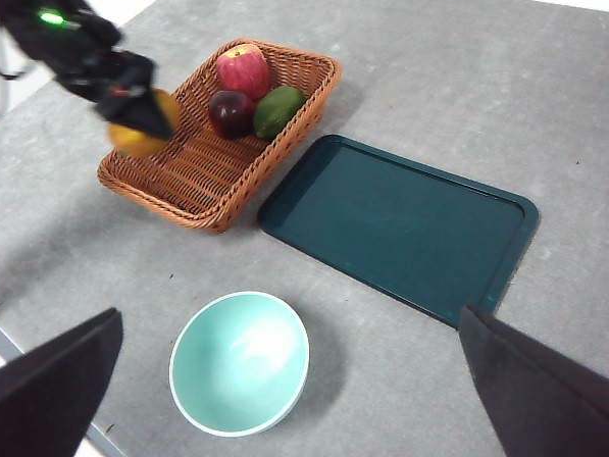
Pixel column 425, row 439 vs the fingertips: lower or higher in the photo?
lower
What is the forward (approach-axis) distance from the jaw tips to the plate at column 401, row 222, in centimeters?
34.8 cm
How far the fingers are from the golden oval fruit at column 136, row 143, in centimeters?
38.6 cm
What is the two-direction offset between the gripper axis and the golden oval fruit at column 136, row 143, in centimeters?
15.5 cm left; 3.2 cm down
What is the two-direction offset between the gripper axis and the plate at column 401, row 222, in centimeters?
11.8 cm right; 11.7 cm down
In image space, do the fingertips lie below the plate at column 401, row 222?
yes
